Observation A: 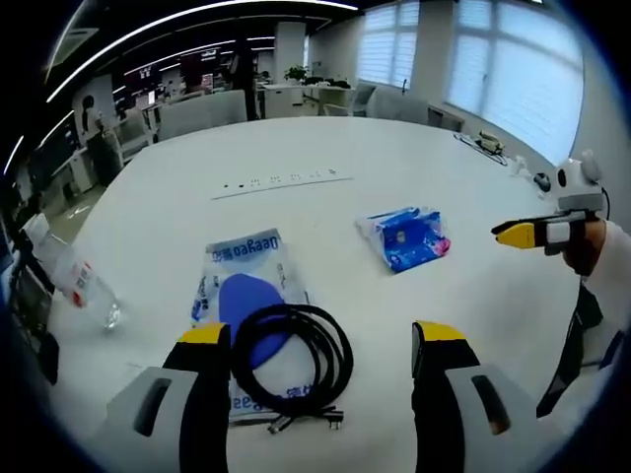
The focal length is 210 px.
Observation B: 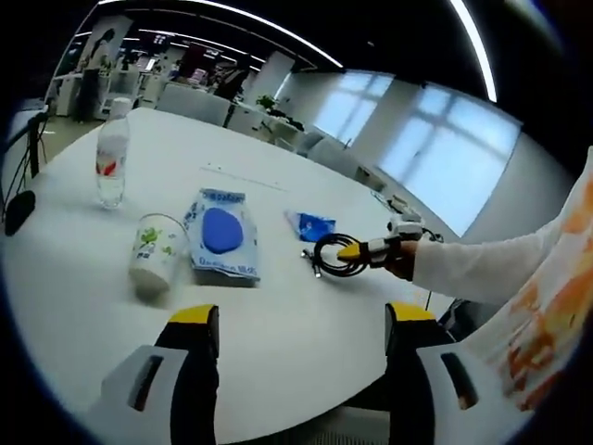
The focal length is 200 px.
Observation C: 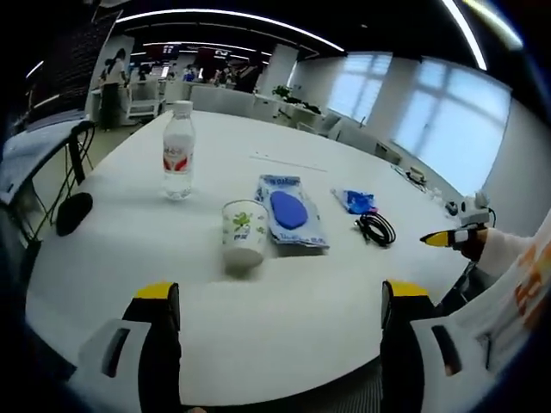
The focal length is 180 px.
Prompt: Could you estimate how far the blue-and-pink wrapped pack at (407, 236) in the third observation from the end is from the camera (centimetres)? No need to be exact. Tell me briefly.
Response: That's 30 cm.

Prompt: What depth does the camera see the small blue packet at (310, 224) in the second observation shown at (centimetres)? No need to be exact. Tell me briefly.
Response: 50 cm, roughly.

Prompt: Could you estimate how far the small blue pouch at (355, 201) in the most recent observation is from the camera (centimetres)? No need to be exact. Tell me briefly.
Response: The small blue pouch at (355, 201) in the most recent observation sits about 50 cm away.

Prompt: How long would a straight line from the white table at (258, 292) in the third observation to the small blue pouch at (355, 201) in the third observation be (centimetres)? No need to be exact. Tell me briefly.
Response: About 39 cm apart.

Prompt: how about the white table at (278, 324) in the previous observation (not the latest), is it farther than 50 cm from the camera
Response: No.

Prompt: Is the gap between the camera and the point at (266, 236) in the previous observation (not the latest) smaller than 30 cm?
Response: No.

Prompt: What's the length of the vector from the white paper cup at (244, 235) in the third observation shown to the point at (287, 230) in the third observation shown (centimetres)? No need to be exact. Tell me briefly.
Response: Approximately 12 cm.

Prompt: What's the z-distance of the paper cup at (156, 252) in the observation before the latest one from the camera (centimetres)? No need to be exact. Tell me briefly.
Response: Looks like 17 cm.

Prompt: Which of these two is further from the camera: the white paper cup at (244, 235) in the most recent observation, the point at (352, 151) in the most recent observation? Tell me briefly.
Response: Farther: the point at (352, 151) in the most recent observation

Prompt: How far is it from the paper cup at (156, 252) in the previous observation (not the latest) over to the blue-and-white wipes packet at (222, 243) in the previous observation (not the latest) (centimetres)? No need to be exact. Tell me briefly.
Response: I get 13 cm.

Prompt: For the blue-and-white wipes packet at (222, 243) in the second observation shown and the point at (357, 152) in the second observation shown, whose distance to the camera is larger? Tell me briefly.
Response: That would be the point at (357, 152) in the second observation shown.

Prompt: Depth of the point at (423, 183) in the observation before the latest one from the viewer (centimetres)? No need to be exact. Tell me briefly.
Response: Maybe 216 cm.

